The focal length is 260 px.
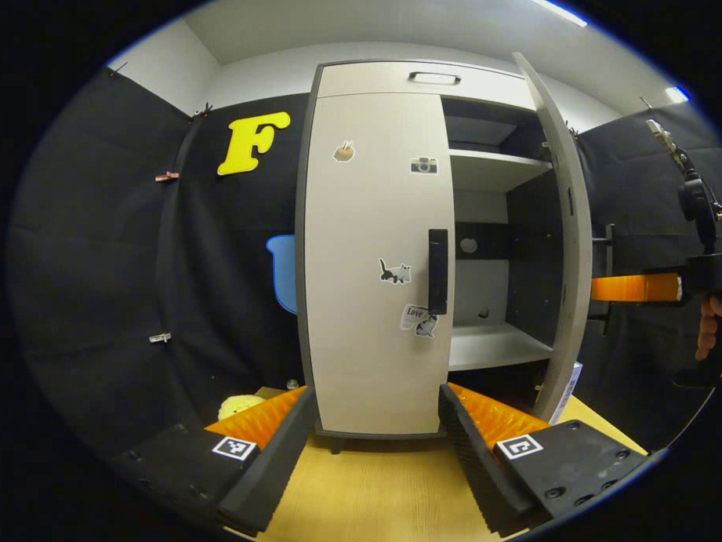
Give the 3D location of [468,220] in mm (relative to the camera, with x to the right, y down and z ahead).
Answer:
(312, -168, 671)

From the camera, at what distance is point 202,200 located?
2.684 ft

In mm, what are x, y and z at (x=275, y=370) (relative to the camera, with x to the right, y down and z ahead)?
(-341, 441, 876)

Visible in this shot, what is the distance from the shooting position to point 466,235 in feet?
2.21

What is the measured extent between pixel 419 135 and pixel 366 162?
4.61 inches

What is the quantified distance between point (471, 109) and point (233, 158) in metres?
0.85

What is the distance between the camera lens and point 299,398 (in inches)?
5.28

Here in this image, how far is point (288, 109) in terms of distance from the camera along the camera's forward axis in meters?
0.80

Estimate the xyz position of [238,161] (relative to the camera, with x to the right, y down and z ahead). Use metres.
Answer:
(-0.481, -0.477, 0.807)

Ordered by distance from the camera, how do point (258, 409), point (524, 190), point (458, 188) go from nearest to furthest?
point (258, 409)
point (524, 190)
point (458, 188)

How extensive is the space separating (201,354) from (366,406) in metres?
0.82

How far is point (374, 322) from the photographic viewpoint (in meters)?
0.42

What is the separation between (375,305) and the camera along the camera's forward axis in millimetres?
418

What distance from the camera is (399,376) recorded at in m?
0.42

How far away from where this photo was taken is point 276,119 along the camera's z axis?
79.8cm

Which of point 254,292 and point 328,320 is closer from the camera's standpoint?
point 328,320

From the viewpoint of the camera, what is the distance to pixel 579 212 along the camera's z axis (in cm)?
30.6

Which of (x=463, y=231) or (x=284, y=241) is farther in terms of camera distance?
(x=284, y=241)

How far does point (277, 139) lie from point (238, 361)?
3.314ft

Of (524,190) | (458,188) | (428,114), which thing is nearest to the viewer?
(428,114)

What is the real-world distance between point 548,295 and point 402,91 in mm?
601

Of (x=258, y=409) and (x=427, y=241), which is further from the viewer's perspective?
(x=427, y=241)

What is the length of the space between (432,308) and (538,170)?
1.411 ft
